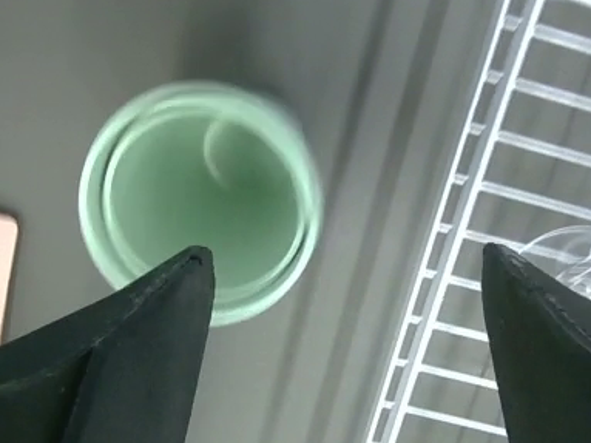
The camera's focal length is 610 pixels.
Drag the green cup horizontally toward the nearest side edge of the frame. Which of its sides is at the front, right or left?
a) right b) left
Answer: b)
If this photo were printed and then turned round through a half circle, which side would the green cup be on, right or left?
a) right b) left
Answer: a)
